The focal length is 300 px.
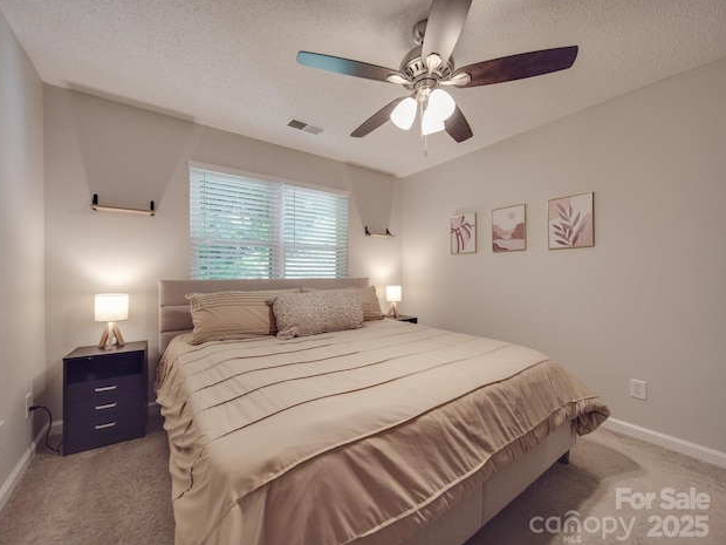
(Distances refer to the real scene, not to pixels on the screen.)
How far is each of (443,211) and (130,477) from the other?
12.2ft

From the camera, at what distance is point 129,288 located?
251 centimetres

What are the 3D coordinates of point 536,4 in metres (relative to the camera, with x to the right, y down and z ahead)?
(0.90, -1.39, 1.56)

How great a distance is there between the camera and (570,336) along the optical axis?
2.63 meters

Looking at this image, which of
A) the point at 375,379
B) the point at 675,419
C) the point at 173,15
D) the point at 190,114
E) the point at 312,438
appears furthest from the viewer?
the point at 190,114

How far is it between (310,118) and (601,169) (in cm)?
250

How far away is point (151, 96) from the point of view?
240cm

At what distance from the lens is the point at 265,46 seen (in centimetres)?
186

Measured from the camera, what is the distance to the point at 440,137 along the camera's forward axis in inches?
122

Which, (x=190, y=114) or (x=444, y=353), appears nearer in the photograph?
(x=444, y=353)

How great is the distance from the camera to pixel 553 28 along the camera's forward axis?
5.62 feet

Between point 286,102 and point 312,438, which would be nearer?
point 312,438

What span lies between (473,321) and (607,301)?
126 cm

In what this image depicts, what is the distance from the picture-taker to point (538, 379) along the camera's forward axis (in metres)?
1.60

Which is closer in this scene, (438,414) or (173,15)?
(438,414)

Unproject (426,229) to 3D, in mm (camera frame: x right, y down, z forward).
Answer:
(857, -580, 3995)

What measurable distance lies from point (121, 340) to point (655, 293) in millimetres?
4023

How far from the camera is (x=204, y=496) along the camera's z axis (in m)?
0.83

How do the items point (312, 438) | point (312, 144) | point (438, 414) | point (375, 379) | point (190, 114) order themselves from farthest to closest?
point (312, 144)
point (190, 114)
point (375, 379)
point (438, 414)
point (312, 438)

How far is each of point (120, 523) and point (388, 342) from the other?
1675 mm

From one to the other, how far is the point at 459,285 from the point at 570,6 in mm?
2519

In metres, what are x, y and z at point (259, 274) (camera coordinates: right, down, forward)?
(-1.11, 0.02, 3.18)

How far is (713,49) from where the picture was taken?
1868 mm
